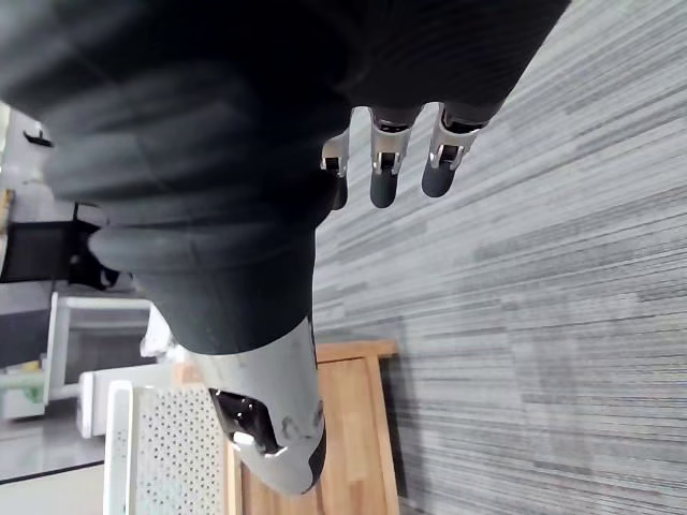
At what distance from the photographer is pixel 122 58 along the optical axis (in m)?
0.039

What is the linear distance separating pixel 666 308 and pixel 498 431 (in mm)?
318

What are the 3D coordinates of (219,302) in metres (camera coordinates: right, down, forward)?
(-0.024, 0.007, 0.068)

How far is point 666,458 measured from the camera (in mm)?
415

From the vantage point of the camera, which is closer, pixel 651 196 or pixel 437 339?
pixel 651 196

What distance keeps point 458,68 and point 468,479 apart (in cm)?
72.3

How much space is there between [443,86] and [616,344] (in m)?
0.565

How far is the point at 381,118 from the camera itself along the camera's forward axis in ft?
0.400

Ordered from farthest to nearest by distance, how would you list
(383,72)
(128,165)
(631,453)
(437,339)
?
(437,339), (631,453), (383,72), (128,165)

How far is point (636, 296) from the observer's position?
453 millimetres

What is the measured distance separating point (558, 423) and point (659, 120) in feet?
1.546

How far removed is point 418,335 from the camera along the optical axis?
71.0cm

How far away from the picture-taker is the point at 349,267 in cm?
90.7

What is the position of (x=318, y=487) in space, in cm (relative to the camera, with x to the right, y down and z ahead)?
(-3.3, 40.6, 60.1)

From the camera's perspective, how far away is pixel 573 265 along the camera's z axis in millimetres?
514

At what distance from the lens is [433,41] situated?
6.0 cm

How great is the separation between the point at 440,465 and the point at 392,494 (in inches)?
4.92

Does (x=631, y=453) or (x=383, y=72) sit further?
(x=631, y=453)

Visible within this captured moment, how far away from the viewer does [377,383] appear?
2.350 ft

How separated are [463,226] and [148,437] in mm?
657

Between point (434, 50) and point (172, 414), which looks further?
point (172, 414)

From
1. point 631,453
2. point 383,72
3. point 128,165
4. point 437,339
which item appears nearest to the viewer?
point 128,165

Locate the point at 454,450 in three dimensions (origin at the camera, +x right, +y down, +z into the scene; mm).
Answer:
(230, 350, 626)
